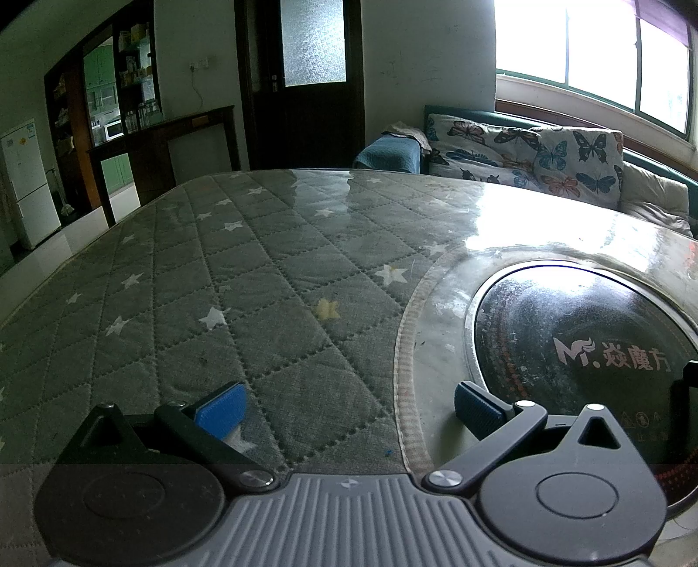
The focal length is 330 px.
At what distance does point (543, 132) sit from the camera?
130.8 centimetres

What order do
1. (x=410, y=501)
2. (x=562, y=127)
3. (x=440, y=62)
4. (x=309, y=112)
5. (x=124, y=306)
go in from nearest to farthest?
(x=410, y=501)
(x=124, y=306)
(x=562, y=127)
(x=440, y=62)
(x=309, y=112)

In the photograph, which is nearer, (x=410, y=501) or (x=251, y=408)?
(x=410, y=501)

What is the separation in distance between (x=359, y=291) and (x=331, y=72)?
234.1 centimetres

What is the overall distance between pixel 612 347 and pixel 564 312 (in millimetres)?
48

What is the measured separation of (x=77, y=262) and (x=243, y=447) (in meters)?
0.367

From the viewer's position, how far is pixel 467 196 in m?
0.389

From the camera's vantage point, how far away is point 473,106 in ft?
5.054

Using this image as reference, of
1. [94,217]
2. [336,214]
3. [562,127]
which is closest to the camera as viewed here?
[336,214]

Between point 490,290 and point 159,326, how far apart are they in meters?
0.246

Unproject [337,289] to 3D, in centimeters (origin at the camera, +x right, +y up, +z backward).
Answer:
(-1.0, 1.2, -23.2)

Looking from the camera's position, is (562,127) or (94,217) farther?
(94,217)

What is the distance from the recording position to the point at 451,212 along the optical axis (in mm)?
342

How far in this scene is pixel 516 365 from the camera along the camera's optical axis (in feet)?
0.569

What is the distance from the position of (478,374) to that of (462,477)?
119mm

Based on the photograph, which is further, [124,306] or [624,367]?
[124,306]

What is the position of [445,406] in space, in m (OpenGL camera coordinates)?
(0.047, -0.050, -0.154)

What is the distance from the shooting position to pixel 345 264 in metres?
0.260

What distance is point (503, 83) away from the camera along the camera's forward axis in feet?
5.894

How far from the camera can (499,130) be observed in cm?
138.3

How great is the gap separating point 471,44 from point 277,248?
1.924 m

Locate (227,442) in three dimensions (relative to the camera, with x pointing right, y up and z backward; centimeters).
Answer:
(-5.9, -6.4, -13.7)

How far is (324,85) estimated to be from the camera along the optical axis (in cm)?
185.7
